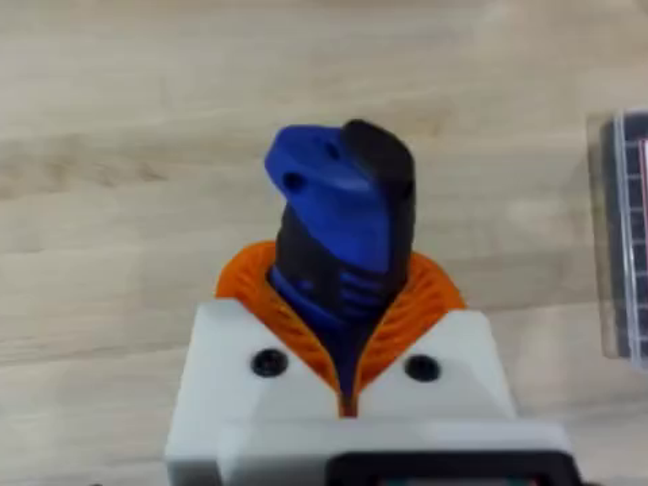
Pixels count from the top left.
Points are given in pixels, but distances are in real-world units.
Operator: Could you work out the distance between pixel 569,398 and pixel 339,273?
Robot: 334mm
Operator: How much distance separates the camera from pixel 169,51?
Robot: 399mm
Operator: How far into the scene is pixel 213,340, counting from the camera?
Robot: 130mm
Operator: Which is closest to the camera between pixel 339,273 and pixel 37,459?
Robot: Pixel 339,273
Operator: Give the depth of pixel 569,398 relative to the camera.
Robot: 398mm
